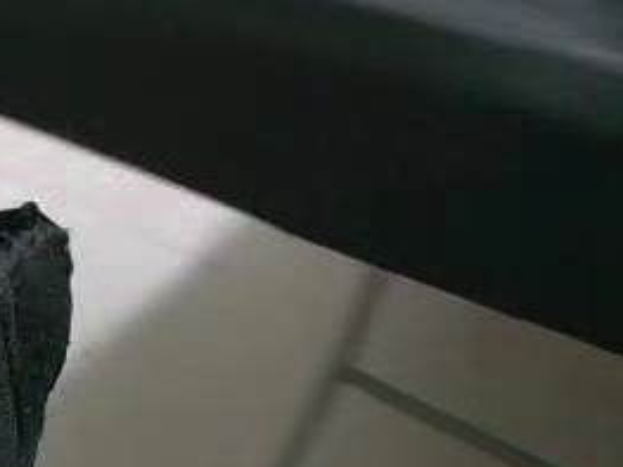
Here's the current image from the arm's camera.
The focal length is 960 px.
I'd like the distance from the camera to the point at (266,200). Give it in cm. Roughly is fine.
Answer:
35 centimetres
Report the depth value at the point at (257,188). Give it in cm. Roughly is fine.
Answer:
35 centimetres
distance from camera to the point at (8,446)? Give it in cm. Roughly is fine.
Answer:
9 centimetres
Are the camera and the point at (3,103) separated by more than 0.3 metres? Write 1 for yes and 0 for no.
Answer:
1
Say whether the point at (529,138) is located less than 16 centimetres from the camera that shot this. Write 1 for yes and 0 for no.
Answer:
0
